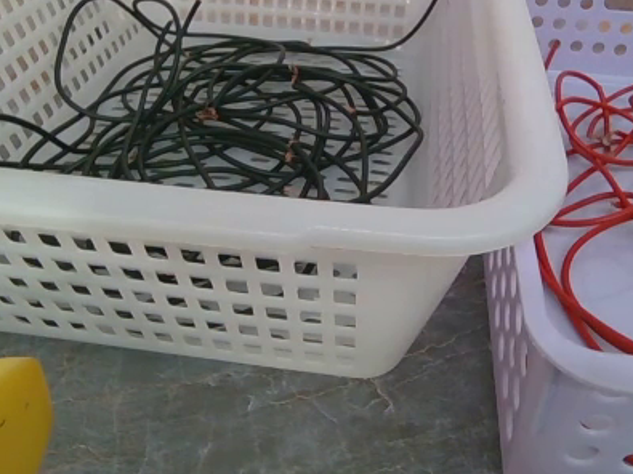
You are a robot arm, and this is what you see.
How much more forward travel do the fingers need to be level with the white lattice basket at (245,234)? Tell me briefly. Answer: 49 millimeters more.
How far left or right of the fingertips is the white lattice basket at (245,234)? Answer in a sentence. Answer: It's 24 millimeters left.
